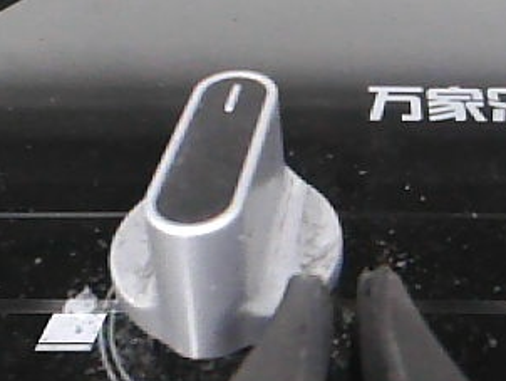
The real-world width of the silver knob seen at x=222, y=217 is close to 3.7 centimetres.
